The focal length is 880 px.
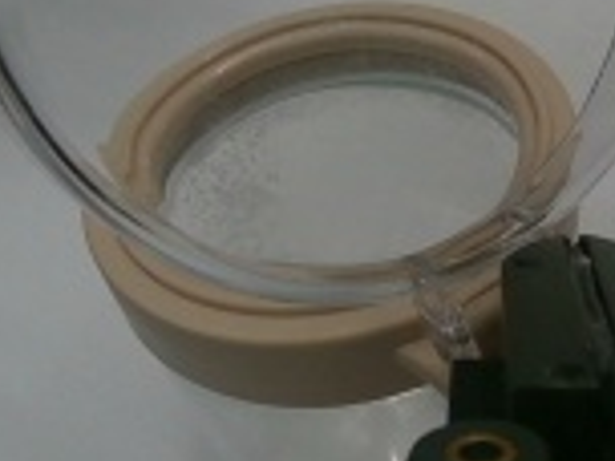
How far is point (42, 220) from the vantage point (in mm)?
291

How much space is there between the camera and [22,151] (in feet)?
1.037

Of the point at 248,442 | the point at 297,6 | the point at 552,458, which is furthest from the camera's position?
the point at 297,6

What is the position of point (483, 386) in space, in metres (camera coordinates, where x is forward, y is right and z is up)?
(0.086, 0.017, -0.015)

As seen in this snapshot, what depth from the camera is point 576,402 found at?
0.074 metres

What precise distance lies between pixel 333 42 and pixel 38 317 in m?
0.136

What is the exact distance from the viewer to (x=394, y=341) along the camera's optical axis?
0.318 feet

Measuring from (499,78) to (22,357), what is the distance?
0.530ft

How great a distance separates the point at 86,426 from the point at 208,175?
99 mm

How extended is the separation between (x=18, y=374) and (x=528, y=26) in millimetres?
197

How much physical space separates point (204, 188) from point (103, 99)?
0.178m

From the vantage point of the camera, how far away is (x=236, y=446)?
220 mm

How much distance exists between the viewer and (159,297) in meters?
0.127

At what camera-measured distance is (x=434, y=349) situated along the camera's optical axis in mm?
97

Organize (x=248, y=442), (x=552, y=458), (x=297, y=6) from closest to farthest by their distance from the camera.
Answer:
(x=552, y=458), (x=248, y=442), (x=297, y=6)

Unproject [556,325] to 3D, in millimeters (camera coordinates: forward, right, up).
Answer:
(84, 24, -9)

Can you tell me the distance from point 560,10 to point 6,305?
0.205 metres

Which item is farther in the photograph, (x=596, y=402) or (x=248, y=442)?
(x=248, y=442)

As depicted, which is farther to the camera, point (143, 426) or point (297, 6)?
point (297, 6)

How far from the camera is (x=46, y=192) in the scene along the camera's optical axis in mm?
299

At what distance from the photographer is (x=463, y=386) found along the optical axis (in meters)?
0.086

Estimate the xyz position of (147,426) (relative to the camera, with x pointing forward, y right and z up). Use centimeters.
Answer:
(23.0, -3.8, -4.9)

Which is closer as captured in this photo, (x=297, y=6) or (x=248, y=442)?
(x=248, y=442)
